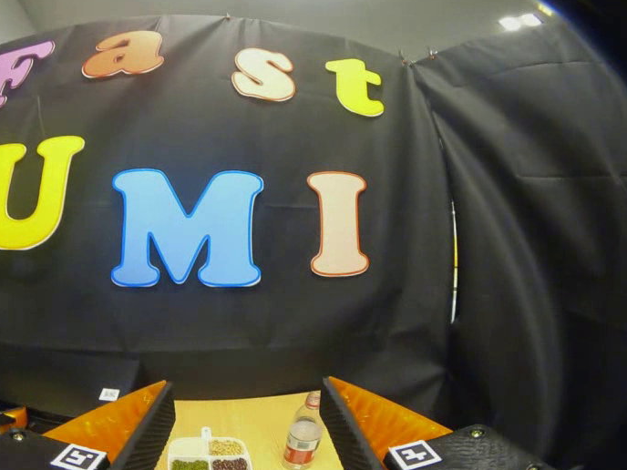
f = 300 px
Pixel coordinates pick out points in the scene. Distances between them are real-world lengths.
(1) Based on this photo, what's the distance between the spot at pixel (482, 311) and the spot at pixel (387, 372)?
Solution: Roughly 15.0 inches
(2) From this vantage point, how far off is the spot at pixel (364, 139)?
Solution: Roughly 35.0 inches
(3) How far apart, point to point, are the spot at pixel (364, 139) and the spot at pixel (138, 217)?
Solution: Roughly 27.8 inches
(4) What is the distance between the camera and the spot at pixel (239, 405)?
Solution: Roughly 23.6 inches
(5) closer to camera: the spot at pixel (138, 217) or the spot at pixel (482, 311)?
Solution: The spot at pixel (138, 217)
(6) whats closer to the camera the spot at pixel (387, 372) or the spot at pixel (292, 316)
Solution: The spot at pixel (292, 316)
